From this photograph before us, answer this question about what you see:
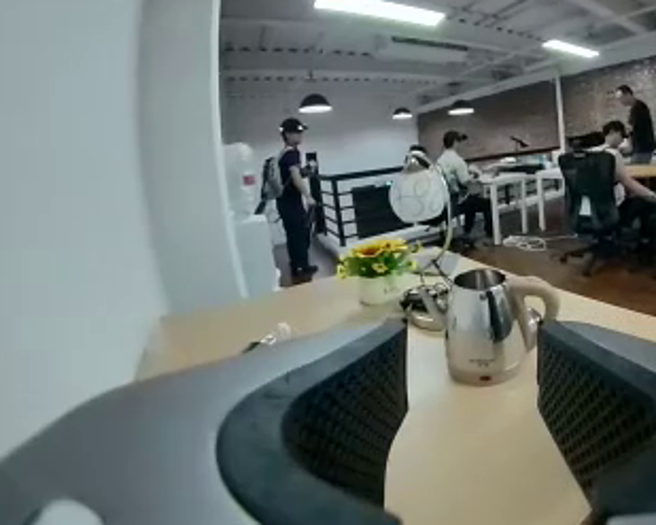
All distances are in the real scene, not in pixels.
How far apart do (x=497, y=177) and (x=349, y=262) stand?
9.652ft

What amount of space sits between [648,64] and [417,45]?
369.7 cm

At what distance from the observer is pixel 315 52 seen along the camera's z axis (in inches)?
183.27

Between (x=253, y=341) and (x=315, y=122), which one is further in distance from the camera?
(x=315, y=122)

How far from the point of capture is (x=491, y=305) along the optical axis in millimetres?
481

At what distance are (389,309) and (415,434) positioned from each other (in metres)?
0.414

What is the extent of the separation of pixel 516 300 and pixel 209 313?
884 millimetres

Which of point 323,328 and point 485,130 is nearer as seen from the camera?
point 323,328

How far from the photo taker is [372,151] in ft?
17.660

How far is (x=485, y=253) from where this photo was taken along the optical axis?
303.8 cm

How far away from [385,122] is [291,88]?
1.804 m

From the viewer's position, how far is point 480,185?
3016mm

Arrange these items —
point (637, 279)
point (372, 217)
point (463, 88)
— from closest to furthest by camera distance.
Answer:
point (637, 279), point (463, 88), point (372, 217)

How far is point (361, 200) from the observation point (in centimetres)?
765.0

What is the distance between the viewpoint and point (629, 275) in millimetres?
1792

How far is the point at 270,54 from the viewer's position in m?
4.584

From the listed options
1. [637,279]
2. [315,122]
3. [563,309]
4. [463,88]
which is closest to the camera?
[563,309]

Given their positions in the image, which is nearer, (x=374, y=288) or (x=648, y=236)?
(x=374, y=288)

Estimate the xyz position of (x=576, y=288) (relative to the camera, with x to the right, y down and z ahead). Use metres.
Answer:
(1.785, 0.297, 1.950)

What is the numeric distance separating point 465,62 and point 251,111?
3765 millimetres

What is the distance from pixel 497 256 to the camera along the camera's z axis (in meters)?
2.897

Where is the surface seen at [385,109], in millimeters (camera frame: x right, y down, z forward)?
(861, -2633, 5171)

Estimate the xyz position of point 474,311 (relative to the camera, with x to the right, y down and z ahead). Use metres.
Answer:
(0.229, 0.089, 0.496)
